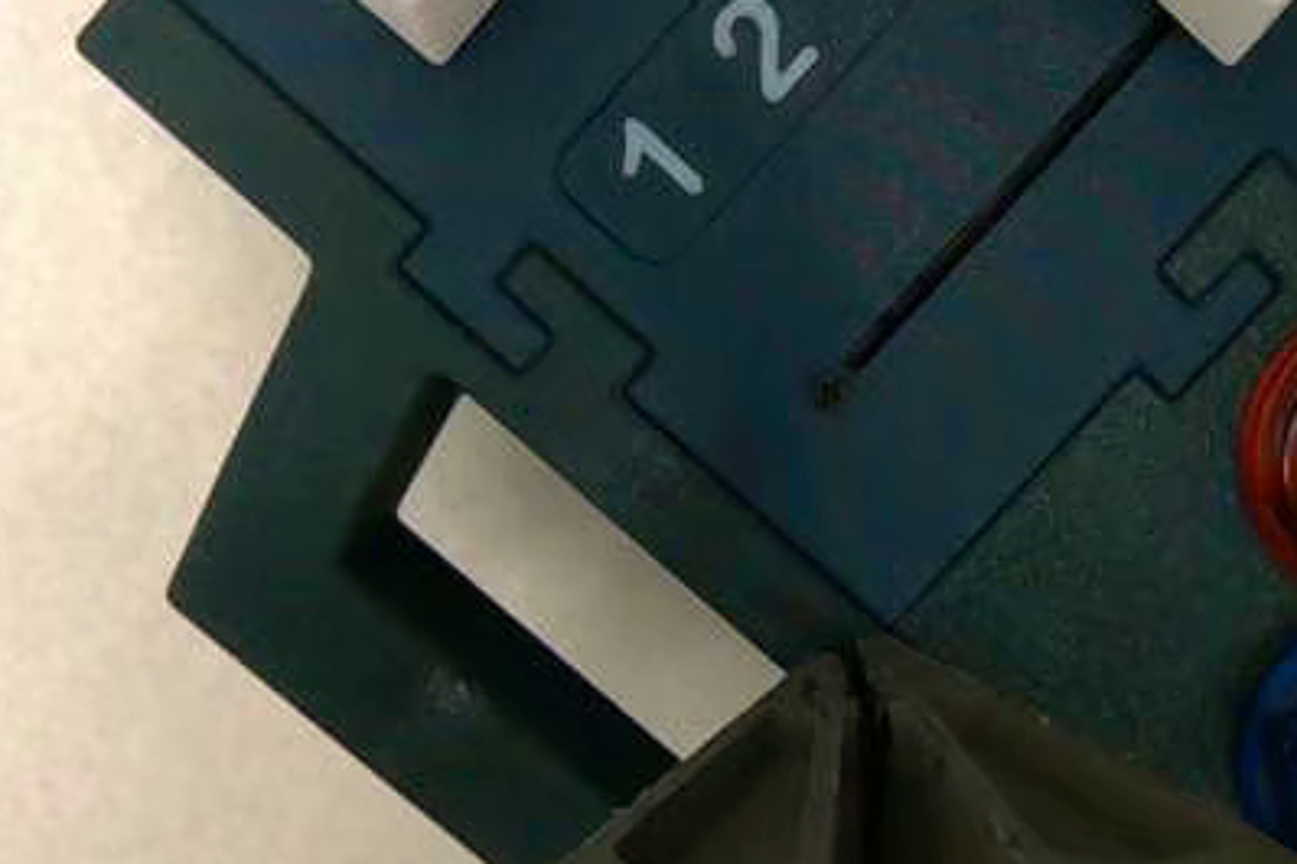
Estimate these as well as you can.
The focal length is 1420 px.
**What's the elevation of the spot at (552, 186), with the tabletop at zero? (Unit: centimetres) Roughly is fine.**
9

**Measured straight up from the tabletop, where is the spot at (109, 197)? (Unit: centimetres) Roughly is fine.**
0

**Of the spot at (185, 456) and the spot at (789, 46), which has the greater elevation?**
spot at (789, 46)

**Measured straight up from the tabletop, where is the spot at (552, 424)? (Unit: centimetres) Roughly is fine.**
9

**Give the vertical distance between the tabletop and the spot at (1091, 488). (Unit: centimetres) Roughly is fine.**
9

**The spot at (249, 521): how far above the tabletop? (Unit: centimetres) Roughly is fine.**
9

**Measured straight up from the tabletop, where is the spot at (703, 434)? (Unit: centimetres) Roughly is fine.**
9

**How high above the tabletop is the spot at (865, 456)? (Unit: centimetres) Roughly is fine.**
9

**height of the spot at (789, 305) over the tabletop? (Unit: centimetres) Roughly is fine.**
9

